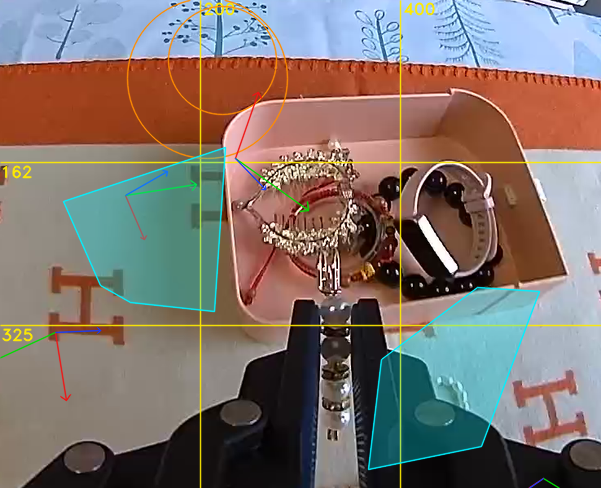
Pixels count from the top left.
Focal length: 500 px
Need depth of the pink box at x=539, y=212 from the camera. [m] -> 0.266
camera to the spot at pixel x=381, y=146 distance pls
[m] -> 0.326
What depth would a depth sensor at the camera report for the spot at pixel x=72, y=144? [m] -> 0.306
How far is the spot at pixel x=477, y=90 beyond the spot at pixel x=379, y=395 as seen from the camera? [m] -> 0.272
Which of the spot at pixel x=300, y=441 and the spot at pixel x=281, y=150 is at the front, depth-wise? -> spot at pixel x=300, y=441
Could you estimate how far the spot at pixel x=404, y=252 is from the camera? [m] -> 0.297
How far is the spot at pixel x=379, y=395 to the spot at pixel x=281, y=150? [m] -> 0.248
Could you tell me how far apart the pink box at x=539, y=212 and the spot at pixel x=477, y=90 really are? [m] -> 0.137
